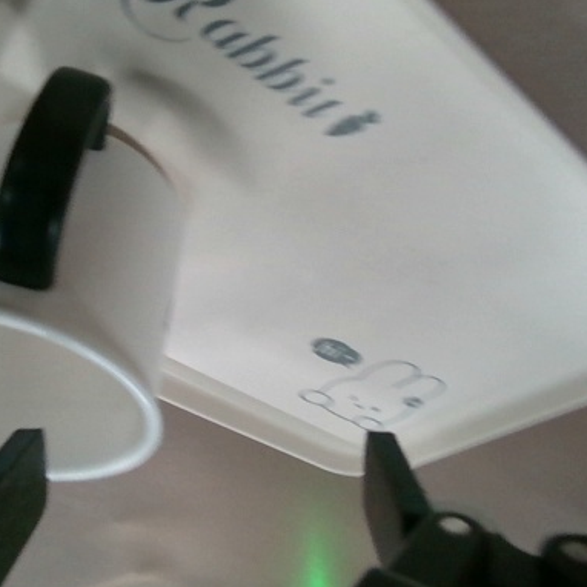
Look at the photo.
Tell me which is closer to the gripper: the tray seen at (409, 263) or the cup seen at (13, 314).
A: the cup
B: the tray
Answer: A
